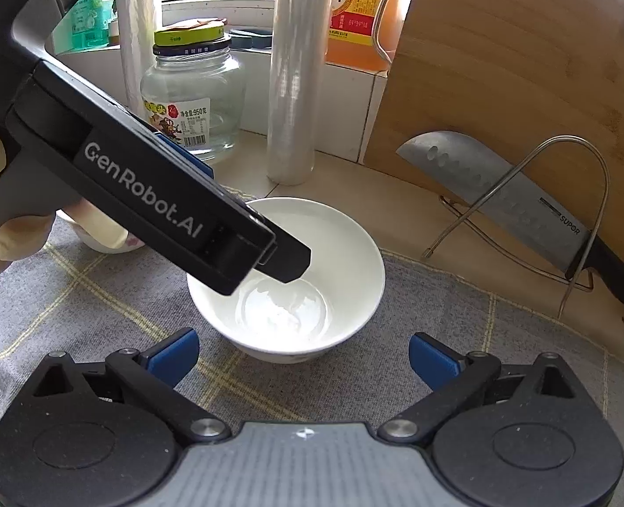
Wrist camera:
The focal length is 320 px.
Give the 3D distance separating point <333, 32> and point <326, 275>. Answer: Just about 246 millimetres.
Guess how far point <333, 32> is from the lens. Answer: Looks like 276 millimetres.
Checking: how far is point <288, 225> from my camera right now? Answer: It's 219 millimetres away.
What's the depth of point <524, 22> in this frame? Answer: It's 160 millimetres away.
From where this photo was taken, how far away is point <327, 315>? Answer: Its depth is about 211 millimetres.
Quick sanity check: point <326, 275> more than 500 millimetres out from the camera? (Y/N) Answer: N
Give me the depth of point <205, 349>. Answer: It's 193 millimetres away.
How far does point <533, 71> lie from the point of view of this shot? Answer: Its depth is about 175 millimetres.
